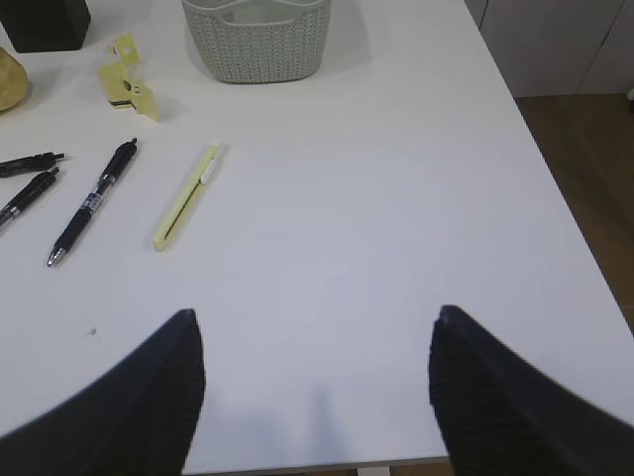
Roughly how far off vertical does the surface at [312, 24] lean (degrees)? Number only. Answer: 9
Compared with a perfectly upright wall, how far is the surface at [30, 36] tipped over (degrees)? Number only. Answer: 0
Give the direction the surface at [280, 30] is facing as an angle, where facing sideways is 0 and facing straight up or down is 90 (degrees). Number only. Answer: 10
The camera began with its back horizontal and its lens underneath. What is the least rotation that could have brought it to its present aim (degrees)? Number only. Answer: 36
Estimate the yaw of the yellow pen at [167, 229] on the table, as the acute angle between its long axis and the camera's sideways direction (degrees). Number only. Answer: 73
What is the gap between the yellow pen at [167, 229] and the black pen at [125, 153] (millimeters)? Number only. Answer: 62
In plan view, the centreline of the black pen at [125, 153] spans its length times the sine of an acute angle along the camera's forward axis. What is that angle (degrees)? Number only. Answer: 78
